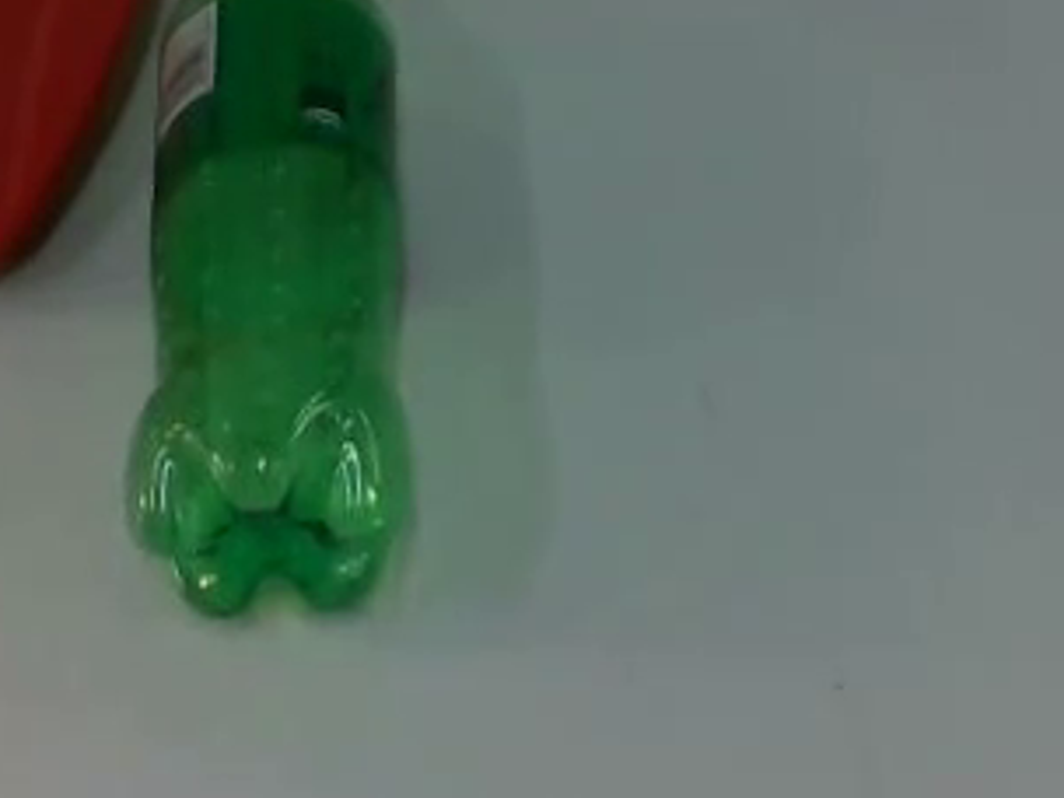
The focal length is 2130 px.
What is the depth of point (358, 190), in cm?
49.7
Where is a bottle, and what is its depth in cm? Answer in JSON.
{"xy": [274, 446], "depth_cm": 45.0}
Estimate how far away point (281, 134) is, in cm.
49.8
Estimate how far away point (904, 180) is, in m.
0.56
